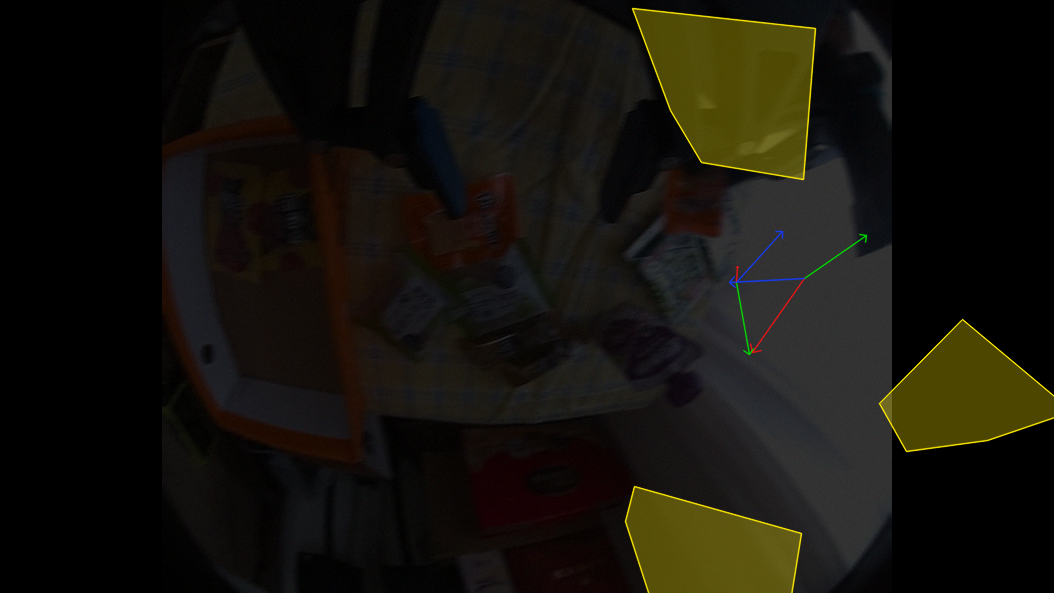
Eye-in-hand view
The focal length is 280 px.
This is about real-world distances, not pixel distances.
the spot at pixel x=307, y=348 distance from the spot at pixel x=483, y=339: 17 centimeters
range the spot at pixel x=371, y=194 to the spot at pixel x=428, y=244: 6 centimeters
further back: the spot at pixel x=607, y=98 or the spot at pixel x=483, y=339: the spot at pixel x=483, y=339
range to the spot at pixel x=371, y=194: 16 centimeters
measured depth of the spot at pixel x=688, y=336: 35 centimeters
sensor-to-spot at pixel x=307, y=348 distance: 19 centimeters
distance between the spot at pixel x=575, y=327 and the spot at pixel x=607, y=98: 20 centimeters
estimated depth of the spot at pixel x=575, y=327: 26 centimeters
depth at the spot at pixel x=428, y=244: 18 centimeters
